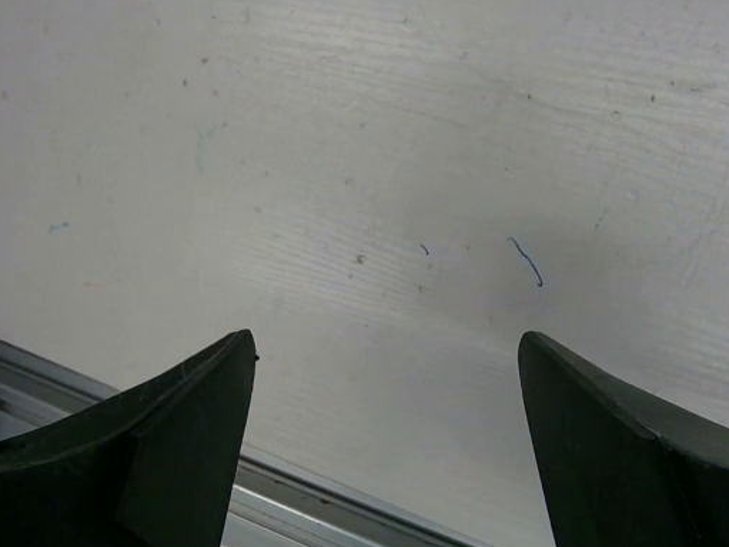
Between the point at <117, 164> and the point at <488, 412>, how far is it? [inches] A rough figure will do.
9 in
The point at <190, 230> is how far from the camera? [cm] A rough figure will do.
29 cm
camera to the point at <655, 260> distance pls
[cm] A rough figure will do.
21 cm
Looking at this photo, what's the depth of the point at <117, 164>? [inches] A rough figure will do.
12 in
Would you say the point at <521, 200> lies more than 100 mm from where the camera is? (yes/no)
yes
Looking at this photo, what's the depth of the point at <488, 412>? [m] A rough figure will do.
0.25 m
